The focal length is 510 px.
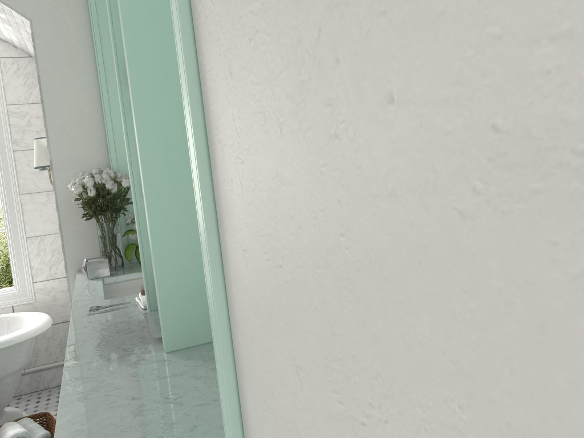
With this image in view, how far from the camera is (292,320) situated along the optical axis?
507 mm

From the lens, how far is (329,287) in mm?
414

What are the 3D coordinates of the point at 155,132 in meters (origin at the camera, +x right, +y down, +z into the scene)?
(-0.41, -0.20, 1.51)

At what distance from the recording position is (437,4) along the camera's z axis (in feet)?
0.83

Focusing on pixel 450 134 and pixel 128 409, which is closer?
pixel 450 134

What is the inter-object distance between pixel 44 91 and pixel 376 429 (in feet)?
11.0

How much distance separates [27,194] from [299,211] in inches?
173

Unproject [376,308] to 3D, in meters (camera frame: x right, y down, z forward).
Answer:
(0.06, 0.08, 0.35)

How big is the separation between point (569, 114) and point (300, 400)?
414 mm

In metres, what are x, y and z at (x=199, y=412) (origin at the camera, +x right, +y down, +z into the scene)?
(-0.21, 0.48, 1.13)

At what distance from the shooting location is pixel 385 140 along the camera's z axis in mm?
310

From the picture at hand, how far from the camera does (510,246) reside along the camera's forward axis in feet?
0.75

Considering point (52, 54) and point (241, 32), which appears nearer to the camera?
point (241, 32)

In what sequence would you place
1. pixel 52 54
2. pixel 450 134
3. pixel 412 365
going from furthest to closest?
1. pixel 52 54
2. pixel 412 365
3. pixel 450 134

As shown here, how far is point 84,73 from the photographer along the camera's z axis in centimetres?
328

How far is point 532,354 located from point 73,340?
1828mm

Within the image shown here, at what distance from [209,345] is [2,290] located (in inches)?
135

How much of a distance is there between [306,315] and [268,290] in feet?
0.35

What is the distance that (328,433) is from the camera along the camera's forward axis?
457 millimetres

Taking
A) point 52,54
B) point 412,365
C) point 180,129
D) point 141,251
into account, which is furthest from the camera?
point 52,54

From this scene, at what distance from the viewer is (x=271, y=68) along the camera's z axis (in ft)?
1.54

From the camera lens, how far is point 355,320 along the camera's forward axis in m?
0.38

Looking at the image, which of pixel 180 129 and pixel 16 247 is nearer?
pixel 180 129
